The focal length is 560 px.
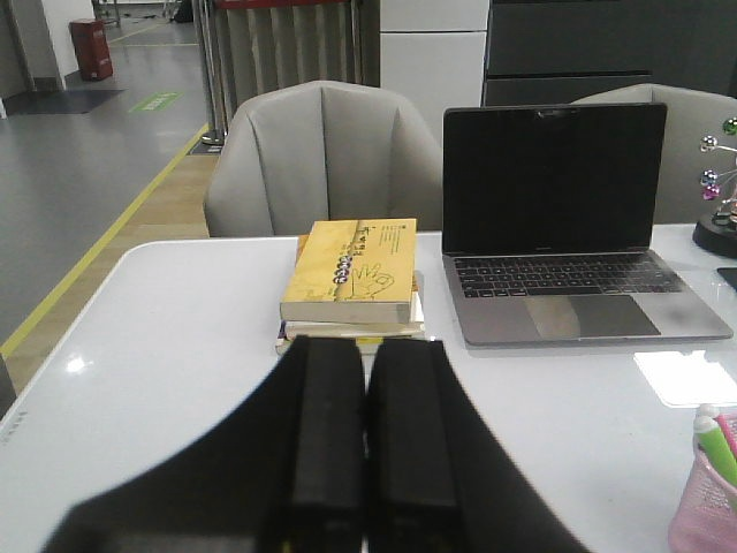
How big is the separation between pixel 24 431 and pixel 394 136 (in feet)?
2.625

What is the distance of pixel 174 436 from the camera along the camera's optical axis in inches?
21.09

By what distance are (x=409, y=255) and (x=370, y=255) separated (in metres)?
0.049

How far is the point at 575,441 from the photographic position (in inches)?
20.43

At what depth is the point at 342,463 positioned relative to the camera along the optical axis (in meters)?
0.080

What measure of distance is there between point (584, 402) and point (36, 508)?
500mm

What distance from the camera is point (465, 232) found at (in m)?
0.809

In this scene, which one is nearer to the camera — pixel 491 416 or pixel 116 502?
pixel 116 502

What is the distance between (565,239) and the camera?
0.817 m

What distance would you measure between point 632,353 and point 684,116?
63.1cm

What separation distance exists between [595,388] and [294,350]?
1.790 feet

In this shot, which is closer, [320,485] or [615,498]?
[320,485]

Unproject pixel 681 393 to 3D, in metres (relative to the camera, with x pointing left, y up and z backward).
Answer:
(-0.312, -0.143, -0.571)

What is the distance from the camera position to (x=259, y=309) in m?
0.723

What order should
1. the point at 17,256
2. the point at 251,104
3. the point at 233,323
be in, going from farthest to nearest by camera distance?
the point at 17,256
the point at 251,104
the point at 233,323

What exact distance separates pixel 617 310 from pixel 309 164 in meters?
0.671

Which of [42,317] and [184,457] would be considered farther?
[42,317]

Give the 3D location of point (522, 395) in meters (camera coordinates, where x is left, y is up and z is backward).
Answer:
(-0.154, -0.146, -0.572)

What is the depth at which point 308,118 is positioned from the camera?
1130 mm

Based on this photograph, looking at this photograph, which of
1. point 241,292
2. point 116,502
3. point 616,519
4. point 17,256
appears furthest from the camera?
point 17,256

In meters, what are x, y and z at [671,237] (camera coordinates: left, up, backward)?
(-0.463, 0.020, -0.872)

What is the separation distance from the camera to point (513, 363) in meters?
0.618

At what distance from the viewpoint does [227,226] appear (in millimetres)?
1046
